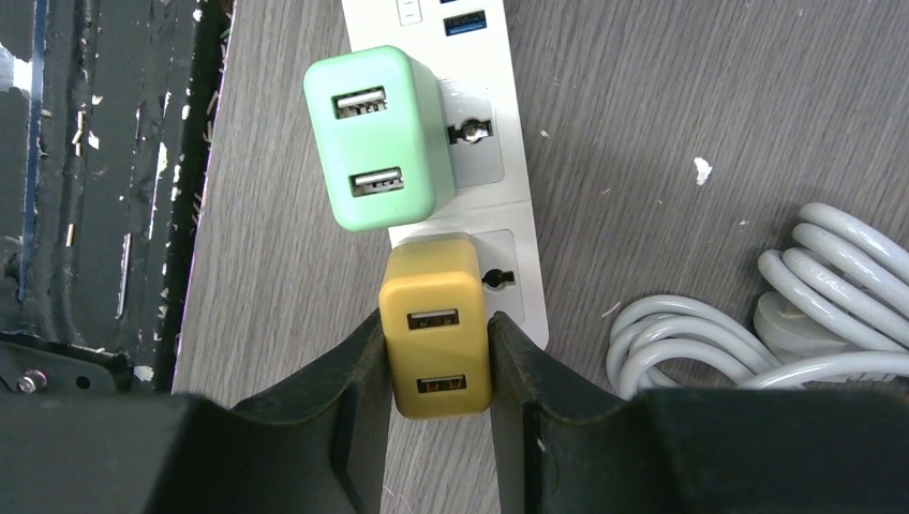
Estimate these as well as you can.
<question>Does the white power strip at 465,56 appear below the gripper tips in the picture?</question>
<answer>no</answer>
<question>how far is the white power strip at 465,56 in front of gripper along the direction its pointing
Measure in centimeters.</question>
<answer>5.6</answer>
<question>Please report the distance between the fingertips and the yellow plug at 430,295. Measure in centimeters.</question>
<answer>3.9</answer>
